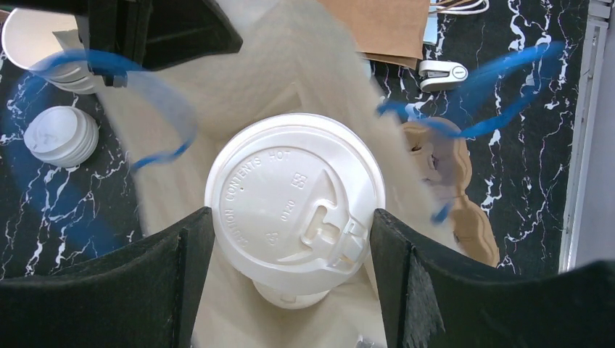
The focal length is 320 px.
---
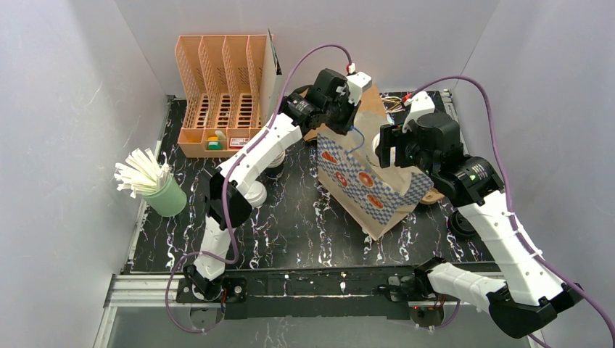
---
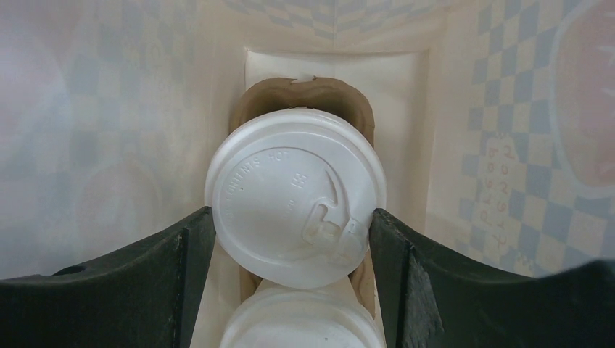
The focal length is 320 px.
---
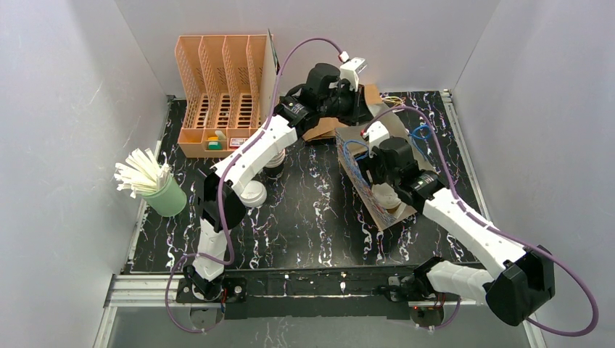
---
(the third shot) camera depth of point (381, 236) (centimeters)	13
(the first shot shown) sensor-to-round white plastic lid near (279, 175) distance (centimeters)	14
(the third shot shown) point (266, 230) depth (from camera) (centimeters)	14
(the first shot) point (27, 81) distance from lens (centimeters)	50
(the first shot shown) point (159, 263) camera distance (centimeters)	9
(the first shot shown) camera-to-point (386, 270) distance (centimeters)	12
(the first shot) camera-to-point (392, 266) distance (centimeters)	11
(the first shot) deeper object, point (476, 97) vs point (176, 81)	point (476, 97)
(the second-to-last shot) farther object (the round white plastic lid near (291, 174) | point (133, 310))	round white plastic lid near (291, 174)
